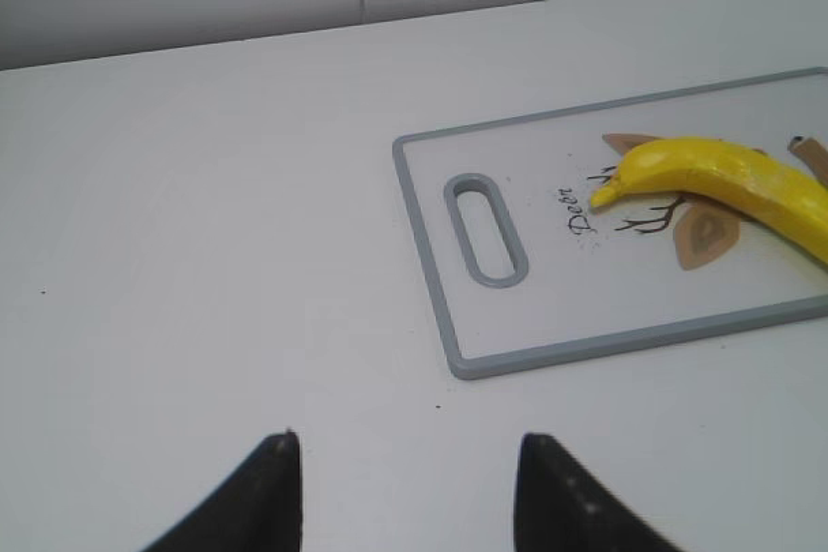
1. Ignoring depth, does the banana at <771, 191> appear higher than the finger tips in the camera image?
yes
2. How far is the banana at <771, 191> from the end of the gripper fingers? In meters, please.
0.394 meters
